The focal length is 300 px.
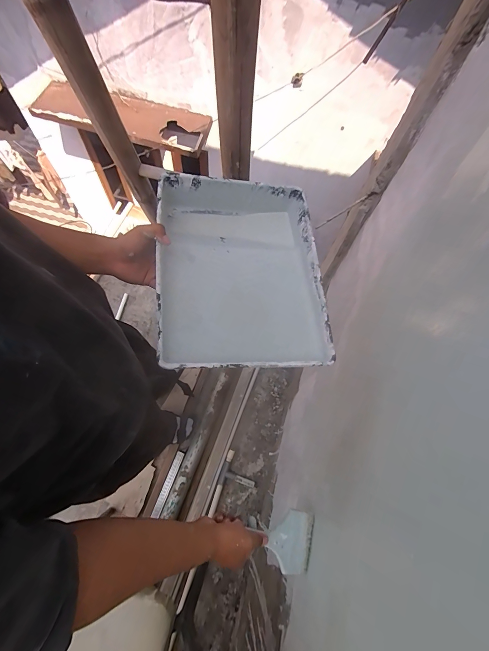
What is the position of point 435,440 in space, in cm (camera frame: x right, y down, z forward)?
(47.2, 28.4, 78.6)

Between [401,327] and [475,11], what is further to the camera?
[401,327]

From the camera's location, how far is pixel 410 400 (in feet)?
2.682

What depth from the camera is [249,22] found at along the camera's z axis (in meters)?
0.371

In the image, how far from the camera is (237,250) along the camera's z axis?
56.3 centimetres

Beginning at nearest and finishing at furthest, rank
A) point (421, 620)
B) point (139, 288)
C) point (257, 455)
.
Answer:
point (421, 620) → point (257, 455) → point (139, 288)

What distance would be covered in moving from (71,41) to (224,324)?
56.3 cm

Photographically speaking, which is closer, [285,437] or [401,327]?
[401,327]

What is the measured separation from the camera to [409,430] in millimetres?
813

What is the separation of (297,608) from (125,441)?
1.817 feet

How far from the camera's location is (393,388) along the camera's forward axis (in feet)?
2.749

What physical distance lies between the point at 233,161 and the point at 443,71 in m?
0.417

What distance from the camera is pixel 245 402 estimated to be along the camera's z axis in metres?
1.384

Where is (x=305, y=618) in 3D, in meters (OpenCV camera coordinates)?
(0.120, 0.593, 0.628)

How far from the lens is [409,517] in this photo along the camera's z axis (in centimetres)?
74.8

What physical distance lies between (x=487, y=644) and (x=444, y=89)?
1035 mm

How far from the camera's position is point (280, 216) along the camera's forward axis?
2.095 feet

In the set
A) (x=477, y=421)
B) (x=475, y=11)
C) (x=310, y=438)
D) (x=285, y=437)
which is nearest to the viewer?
(x=475, y=11)

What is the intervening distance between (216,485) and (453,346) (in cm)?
97.3

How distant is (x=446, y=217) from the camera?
60.5 cm

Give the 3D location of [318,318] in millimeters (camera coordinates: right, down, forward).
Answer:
(122, -14, 509)

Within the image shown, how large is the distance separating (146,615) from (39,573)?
63.0 centimetres

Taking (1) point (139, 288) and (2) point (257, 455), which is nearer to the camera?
(2) point (257, 455)
